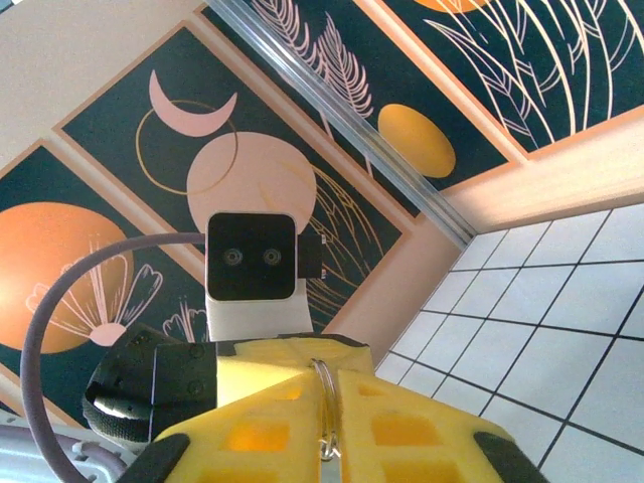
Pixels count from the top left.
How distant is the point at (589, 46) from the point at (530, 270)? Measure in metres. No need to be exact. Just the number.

0.29

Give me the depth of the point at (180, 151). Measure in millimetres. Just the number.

756

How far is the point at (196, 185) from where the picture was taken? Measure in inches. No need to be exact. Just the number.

30

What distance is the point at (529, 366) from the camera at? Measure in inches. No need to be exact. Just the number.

18

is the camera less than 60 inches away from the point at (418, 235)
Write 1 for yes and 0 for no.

1

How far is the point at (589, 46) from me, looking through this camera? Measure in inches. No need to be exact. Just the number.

17

